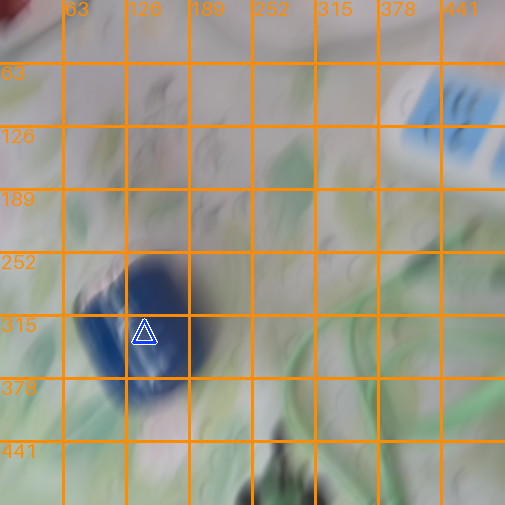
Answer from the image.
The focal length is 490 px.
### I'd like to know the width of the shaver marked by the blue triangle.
roughly 55mm

